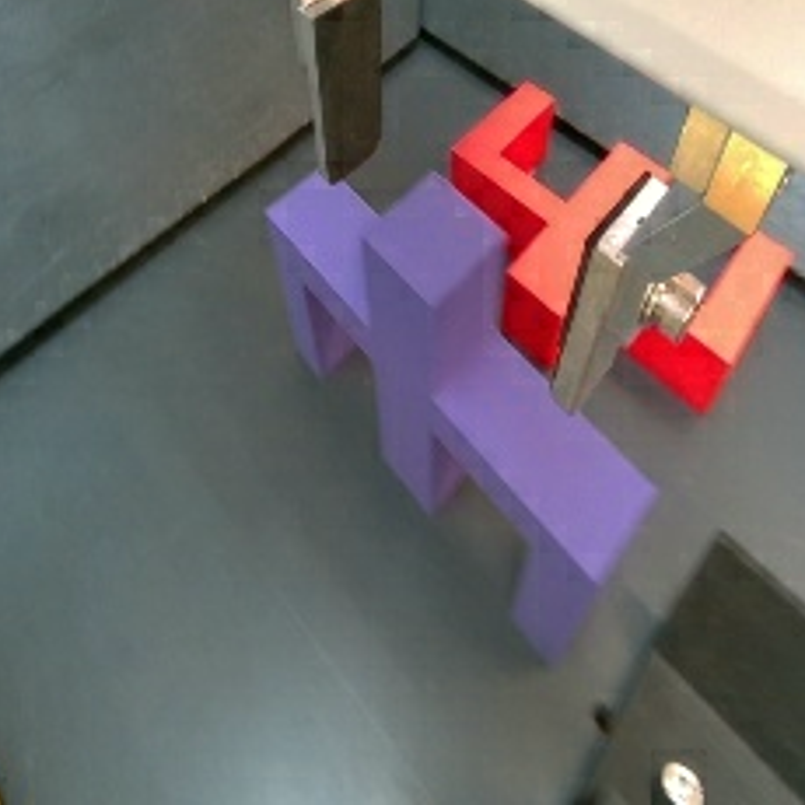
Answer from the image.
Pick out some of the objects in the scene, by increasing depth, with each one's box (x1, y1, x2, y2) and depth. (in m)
purple plastic block: [270, 175, 654, 662], 0.150 m
red plastic block: [630, 231, 794, 413], 0.236 m
red plastic block: [452, 84, 668, 368], 0.282 m

